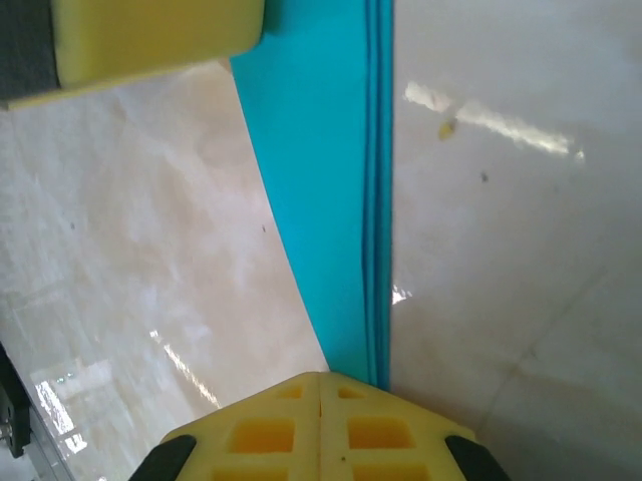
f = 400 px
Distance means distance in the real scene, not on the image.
The distance of pixel column 513, row 331 from pixel column 163, row 357 is about 12.1 centimetres.
Seen from the camera, pixel column 137, row 353 lies at a depth of 15.5 centimetres.
The depth of pixel column 125, row 406 is 17.0 centimetres.
From the lens, pixel column 163, row 357 is about 14.2 centimetres away.
The 3D distance between pixel column 386, row 178 and pixel column 137, row 353 comes to 12.9 centimetres.
The 3D distance between pixel column 353, row 254 and pixel column 125, row 406 comes to 14.5 centimetres.
From the viewpoint of this photo, pixel column 386, row 178 is 7.4 centimetres away.
The estimated depth of pixel column 369, row 332 from the camera is 8.2 centimetres.
